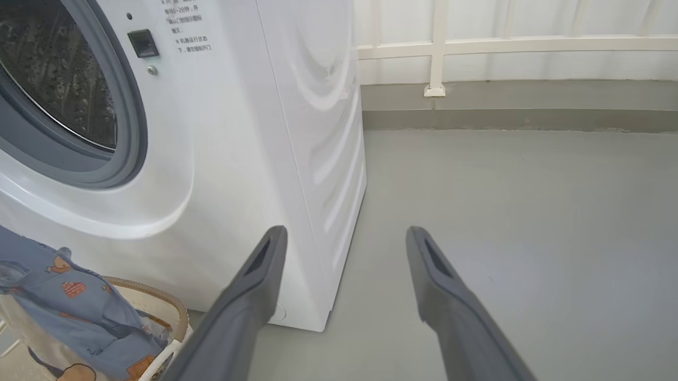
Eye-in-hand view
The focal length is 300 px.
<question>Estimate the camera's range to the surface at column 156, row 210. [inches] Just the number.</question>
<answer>15.9</answer>
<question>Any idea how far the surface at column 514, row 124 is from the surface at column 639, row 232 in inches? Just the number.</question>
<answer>17.8</answer>
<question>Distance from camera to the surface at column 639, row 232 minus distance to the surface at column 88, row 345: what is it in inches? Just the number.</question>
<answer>10.3</answer>
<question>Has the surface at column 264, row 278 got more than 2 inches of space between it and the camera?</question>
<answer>yes</answer>
